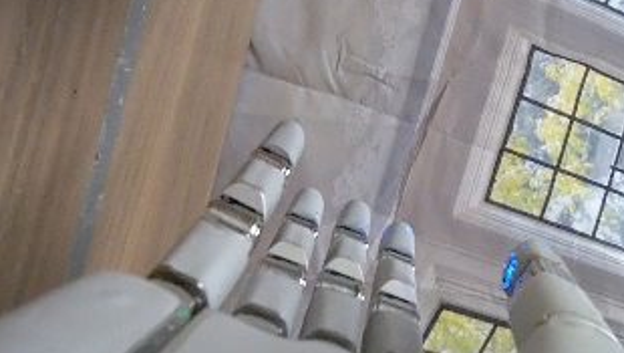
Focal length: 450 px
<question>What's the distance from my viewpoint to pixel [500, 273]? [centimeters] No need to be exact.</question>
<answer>47 centimetres</answer>
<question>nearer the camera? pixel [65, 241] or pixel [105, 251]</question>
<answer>pixel [65, 241]</answer>
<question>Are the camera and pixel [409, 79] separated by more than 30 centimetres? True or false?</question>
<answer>true</answer>
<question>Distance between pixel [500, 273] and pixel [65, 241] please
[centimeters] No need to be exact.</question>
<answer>42 centimetres</answer>
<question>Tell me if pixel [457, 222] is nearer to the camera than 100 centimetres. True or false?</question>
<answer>true</answer>
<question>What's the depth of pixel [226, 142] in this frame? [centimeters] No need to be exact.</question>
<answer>48 centimetres</answer>
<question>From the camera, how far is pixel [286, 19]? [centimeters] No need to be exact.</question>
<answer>50 centimetres</answer>
